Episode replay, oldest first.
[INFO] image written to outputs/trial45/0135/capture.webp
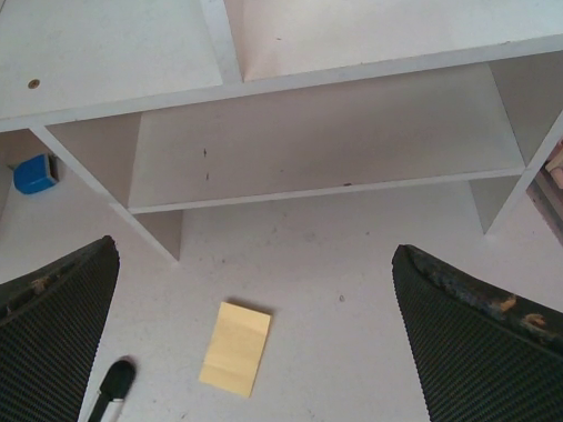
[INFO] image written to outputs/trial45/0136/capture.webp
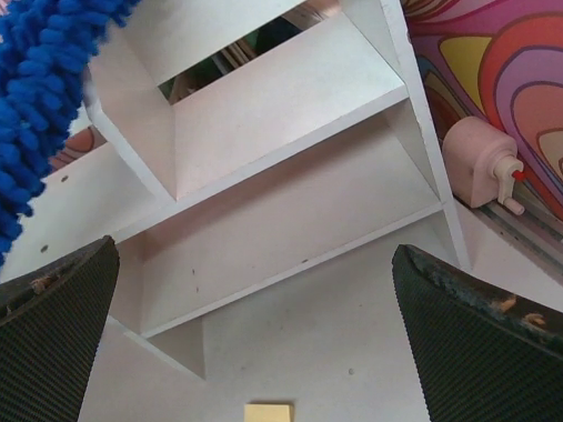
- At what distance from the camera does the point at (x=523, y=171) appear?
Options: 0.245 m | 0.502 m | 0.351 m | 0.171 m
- 0.502 m
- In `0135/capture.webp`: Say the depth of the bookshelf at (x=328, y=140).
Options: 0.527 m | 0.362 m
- 0.362 m
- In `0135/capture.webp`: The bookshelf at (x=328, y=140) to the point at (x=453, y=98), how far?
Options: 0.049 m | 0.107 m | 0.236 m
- 0.107 m
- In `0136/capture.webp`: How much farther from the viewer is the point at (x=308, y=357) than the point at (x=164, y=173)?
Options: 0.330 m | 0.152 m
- 0.152 m
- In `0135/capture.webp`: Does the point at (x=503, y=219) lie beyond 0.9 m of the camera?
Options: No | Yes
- No
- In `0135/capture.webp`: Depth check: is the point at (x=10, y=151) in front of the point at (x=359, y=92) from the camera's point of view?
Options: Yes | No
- No
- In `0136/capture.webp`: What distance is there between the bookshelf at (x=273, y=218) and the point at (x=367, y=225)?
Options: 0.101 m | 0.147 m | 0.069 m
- 0.101 m
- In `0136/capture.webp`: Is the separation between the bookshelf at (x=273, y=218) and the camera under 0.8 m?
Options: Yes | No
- Yes
